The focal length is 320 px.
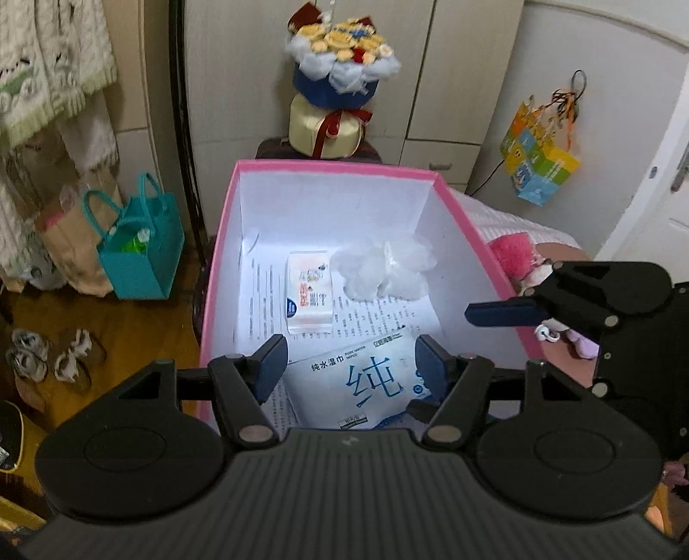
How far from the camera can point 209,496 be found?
3.9 centimetres

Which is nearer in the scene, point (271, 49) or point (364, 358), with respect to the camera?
point (364, 358)

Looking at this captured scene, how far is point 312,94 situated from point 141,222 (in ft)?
1.996

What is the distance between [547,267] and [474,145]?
97.1 centimetres

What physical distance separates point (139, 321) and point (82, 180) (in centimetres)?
52.8

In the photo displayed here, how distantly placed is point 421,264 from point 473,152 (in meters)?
1.034

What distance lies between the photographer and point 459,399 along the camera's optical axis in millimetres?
72

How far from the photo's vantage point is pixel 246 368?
9.8cm

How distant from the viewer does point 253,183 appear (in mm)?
294

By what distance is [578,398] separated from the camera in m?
0.061

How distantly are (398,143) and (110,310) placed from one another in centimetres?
122.3

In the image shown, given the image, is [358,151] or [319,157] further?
[358,151]

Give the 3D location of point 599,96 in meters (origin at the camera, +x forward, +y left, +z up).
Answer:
(0.577, -0.683, 0.460)

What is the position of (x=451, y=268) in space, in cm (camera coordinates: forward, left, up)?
(29.4, -9.8, -0.2)

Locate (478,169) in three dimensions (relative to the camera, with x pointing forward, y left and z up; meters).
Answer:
(1.220, -0.541, 0.402)

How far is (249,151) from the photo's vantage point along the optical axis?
932mm

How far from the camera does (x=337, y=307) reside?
1.034 feet

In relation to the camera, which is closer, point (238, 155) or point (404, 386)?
point (404, 386)

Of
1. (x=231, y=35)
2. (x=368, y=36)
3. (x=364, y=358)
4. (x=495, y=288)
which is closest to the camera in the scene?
(x=495, y=288)

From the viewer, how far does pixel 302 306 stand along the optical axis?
0.282m

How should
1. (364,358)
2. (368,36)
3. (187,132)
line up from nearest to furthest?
(364,358) < (368,36) < (187,132)

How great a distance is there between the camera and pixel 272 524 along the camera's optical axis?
0.035m

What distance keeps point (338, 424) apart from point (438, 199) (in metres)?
0.231
